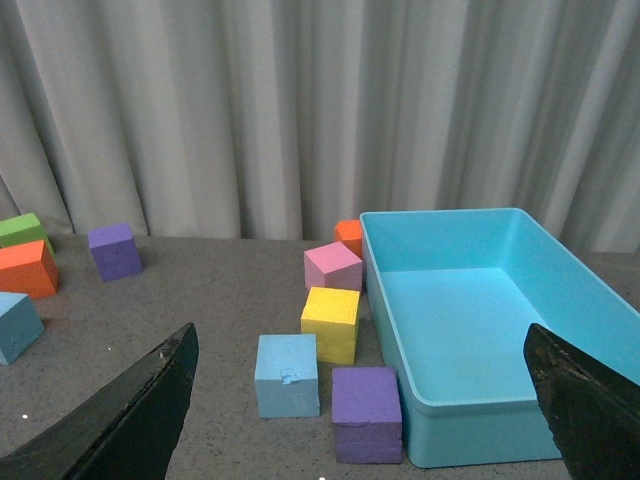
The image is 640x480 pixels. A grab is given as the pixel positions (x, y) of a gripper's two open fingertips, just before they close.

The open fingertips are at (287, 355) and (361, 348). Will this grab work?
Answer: No

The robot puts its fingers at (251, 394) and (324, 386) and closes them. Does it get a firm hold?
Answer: Yes

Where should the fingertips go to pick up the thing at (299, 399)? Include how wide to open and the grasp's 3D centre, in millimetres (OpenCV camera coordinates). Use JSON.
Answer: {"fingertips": [[249, 379], [326, 375]], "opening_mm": 80, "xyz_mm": [-33, 137, 410]}

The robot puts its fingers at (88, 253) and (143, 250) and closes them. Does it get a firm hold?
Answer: Yes

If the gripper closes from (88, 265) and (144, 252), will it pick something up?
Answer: Yes

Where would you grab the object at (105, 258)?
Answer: [[86, 259], [142, 244]]

